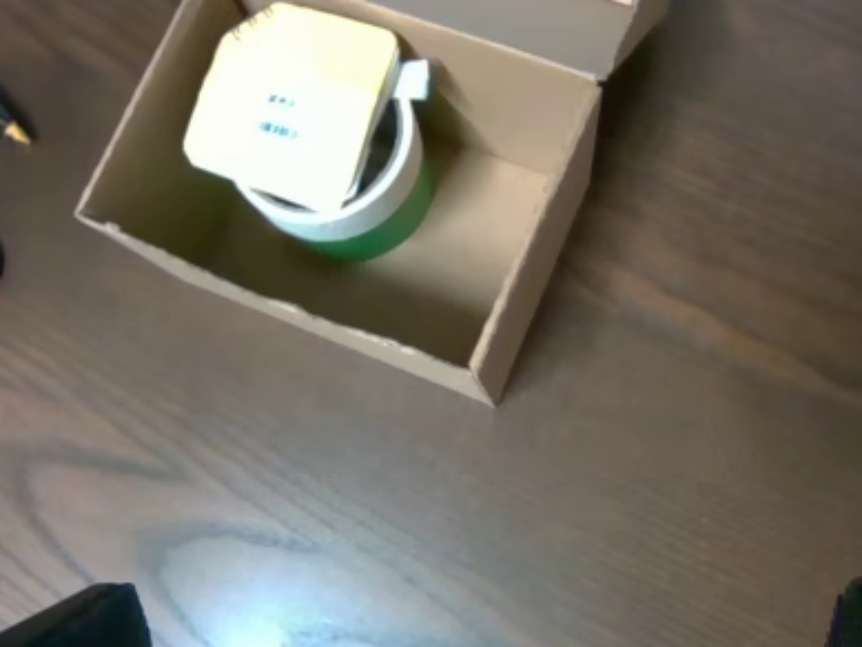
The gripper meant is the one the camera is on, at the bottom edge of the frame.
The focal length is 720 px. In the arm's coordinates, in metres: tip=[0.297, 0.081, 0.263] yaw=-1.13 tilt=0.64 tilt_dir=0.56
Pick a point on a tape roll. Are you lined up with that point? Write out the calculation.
Tape roll: pixel (353, 233)
Spot straight below the gripper: (532, 556)
Error right in the picture ≈ -0.082 m
Error up in the picture ≈ 0.149 m
Picture right, in the arm's axes = (cos(yaw), sin(yaw)) = (cos(-1.13), sin(-1.13)) = (0.427, -0.904)
Picture up, in the arm's axes = (-sin(yaw), cos(yaw)) = (0.904, 0.427)
Move = error right * picture right + error up * picture up = -0.082 * (0.427, -0.904) + 0.149 * (0.904, 0.427) = (0.100, 0.138) m
New position = tip + move = (0.297, 0.081) + (0.100, 0.138) = (0.397, 0.219) m
Length of the move = sqrt(0.100^2 + 0.138^2) = 0.170 m
Lined up (within 0.02 m)? 0.170 >= 0.02, so no
